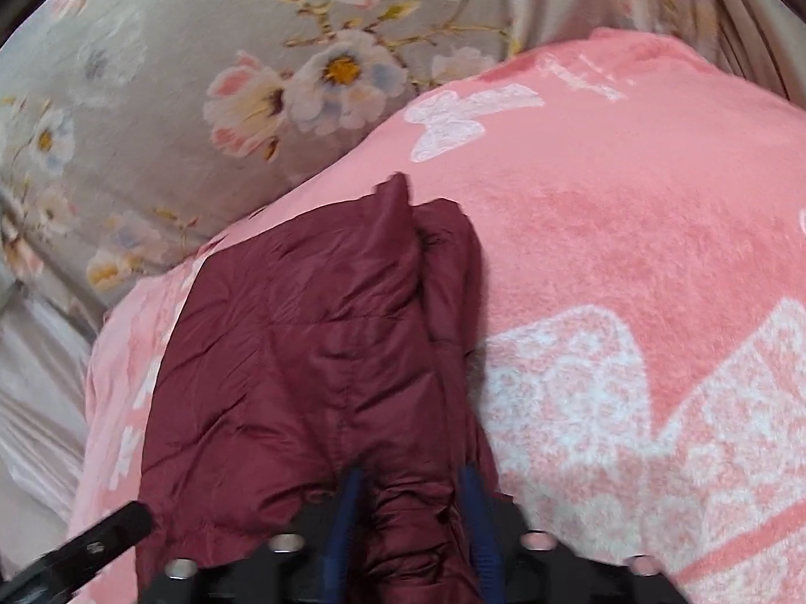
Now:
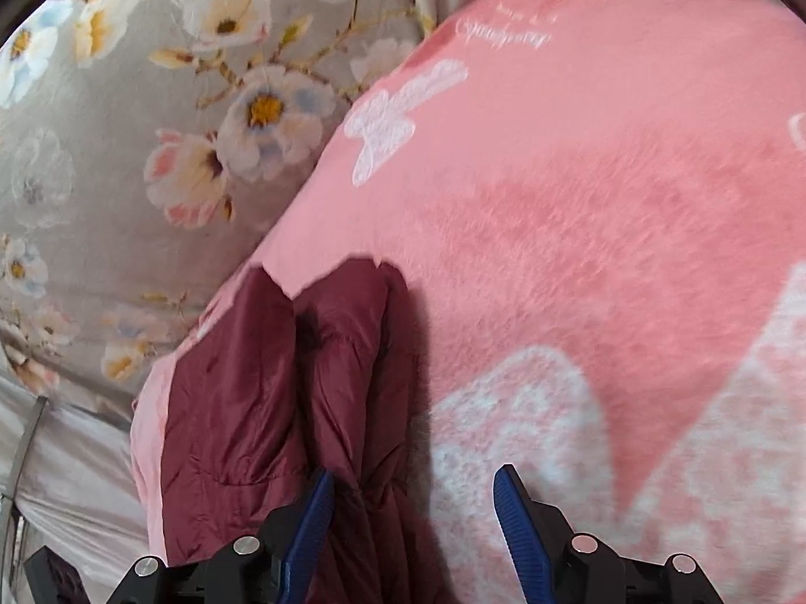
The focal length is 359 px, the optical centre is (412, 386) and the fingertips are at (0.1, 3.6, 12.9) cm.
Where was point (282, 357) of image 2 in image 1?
[411, 243]
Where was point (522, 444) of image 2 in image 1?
[577, 372]
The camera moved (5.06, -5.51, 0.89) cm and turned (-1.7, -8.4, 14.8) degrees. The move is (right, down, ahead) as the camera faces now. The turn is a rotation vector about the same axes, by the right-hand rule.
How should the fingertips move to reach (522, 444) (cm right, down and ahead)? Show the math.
In image 1: (577, 372)
Lens distortion: small
Corrected for the turn = (577, 372) rotated by (1.7, 8.4, -14.8) degrees = (634, 307)
Shift in y = 307 - 444 = -137 px
Pixels from centre = 307 - 386 = -79 px
Depth = (focal length * move down - pixels from centre * move ahead) / shift = (359 * (-5.51) - (-79) * 0.89) / (-137) = (-1978.09 - (-70.31)) / (-137) = -1907.78 / (-137) = 13.9 cm
Right of the camera: about 4.4 cm
Down from the camera: about 2.3 cm
Offset = (right, down, depth) - fingertips = (4.4, 2.3, 13.9) - (0.1, 3.6, 12.9) = (4.3, -1.3, 1.0) cm
Would closing now pinch that exact spot? maybe
